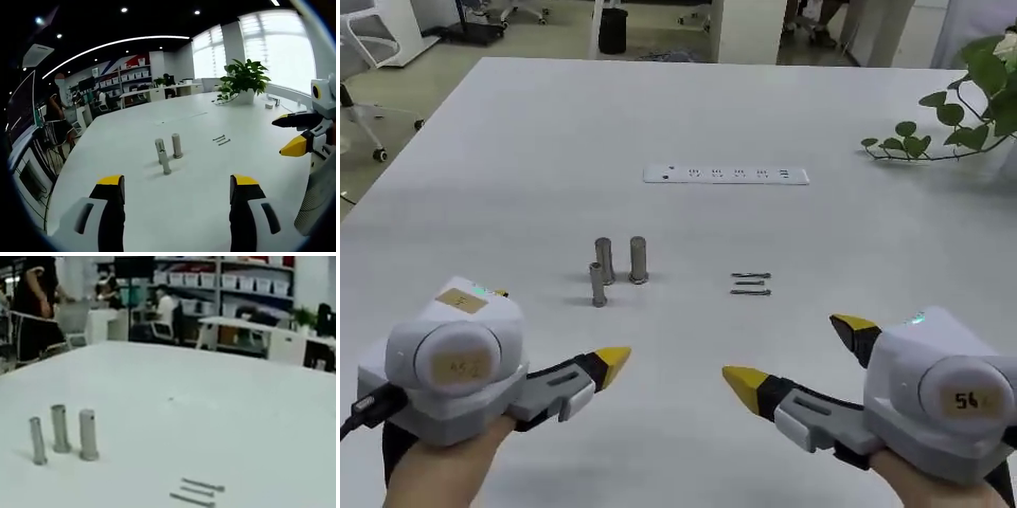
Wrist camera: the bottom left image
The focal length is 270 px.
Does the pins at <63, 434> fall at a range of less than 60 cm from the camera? Yes.
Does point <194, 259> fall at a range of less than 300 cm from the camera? No.
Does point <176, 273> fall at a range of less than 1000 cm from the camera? Yes.
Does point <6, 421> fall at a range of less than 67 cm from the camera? Yes.
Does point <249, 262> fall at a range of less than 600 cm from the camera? Yes.
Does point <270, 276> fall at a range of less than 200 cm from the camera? No.
